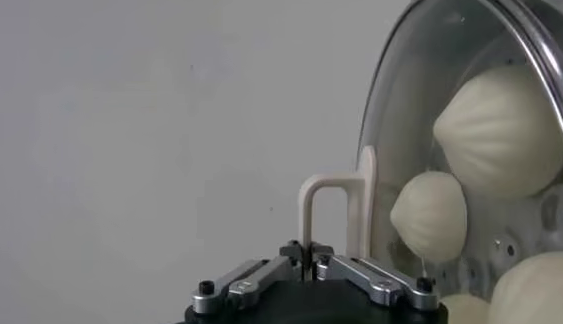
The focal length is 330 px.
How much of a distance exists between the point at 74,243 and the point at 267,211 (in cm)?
32.6

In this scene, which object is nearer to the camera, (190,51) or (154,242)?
(190,51)

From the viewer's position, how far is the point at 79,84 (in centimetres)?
51.9

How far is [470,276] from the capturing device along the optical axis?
25.2 centimetres

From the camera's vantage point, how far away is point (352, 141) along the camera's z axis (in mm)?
529

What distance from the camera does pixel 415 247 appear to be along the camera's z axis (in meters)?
0.27

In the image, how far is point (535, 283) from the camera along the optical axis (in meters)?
0.14

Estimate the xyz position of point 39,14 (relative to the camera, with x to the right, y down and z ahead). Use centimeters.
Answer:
(-36.6, -22.3, 50.7)

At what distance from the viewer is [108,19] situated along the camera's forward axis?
0.51 meters

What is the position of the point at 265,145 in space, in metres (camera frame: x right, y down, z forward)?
(-0.026, -0.026, 0.535)

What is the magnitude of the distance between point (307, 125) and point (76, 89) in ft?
1.20

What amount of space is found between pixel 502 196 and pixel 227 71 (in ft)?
1.40

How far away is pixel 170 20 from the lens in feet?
1.68

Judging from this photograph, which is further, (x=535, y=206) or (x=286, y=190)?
(x=286, y=190)

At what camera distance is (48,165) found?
1.739 feet

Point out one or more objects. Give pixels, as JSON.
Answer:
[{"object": "glass lid", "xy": [405, 105]}, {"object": "white handle", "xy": [306, 213]}]

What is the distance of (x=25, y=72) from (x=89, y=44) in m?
0.11
